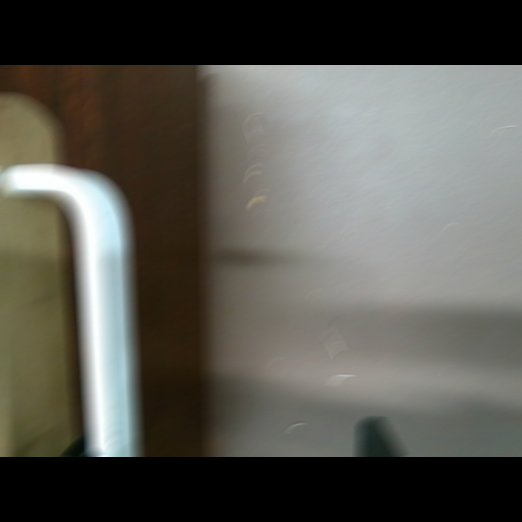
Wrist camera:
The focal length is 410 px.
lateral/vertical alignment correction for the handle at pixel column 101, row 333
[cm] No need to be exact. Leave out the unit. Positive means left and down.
(4, -5)

